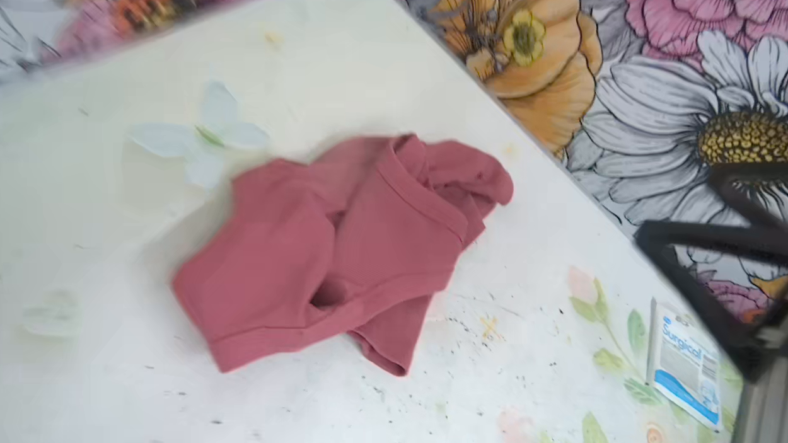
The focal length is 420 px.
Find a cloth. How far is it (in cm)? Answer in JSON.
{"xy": [345, 235], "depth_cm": 35.4}
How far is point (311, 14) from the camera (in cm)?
50.6
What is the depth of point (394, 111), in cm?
49.0
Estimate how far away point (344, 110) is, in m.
0.47
